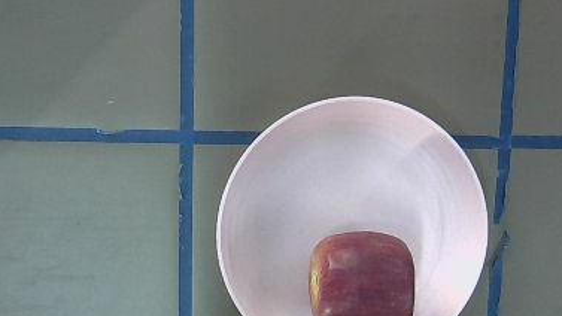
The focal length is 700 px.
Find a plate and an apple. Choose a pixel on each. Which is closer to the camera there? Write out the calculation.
Plate: at (283, 176), depth: about 50.6 cm
Apple: at (361, 282), depth: about 44.7 cm
Depths: 44.7 < 50.6
Closer to the camera: apple
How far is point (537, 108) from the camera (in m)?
0.522
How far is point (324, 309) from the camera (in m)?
0.458
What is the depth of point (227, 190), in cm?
48.3
